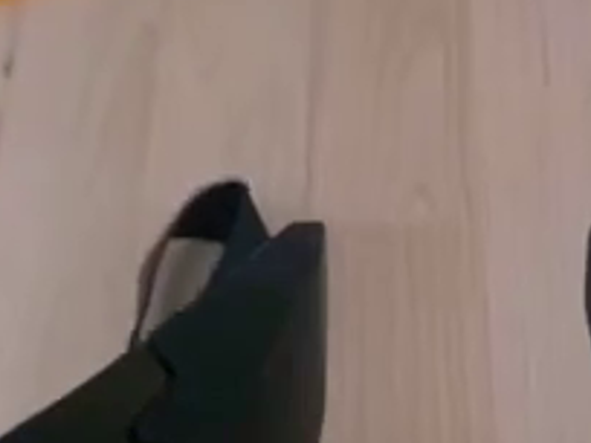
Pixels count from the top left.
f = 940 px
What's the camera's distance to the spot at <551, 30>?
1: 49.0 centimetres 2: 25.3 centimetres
2

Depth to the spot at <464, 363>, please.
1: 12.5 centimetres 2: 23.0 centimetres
2

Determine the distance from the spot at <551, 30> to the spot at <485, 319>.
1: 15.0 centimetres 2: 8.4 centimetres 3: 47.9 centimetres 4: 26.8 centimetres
2

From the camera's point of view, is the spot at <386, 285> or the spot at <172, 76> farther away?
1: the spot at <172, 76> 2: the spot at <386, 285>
1

